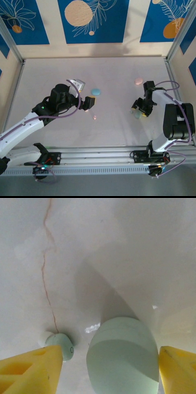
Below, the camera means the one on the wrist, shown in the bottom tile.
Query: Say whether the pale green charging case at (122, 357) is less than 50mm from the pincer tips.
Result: Yes.
